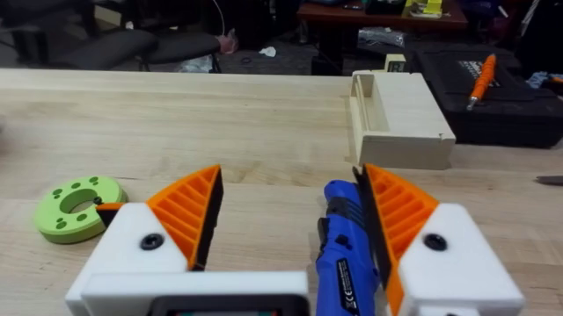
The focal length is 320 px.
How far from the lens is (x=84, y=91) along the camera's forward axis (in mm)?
606

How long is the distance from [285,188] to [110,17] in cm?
226.4

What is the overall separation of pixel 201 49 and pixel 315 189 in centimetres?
181.6

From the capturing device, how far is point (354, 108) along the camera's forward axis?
1.736ft

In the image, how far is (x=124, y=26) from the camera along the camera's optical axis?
84.22 inches

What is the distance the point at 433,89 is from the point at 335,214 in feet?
0.963

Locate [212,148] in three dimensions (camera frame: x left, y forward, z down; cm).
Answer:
(10.6, 46.6, -0.6)

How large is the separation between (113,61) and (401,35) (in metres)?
2.555

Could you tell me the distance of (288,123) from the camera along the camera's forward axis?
0.516 m

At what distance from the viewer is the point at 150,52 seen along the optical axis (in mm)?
1916

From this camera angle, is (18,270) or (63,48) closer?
(18,270)

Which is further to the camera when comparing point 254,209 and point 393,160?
point 393,160

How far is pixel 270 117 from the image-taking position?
1.741 ft

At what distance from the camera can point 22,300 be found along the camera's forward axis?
0.293m

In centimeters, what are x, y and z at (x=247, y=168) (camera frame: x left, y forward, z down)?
(5.1, 43.3, 2.0)

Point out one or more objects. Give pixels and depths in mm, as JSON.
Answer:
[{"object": "blue pen-shaped screwdriver", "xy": [344, 254], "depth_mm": 280}]

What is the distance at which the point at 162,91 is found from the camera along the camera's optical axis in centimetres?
60.2

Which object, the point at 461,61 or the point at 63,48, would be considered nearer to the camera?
the point at 461,61
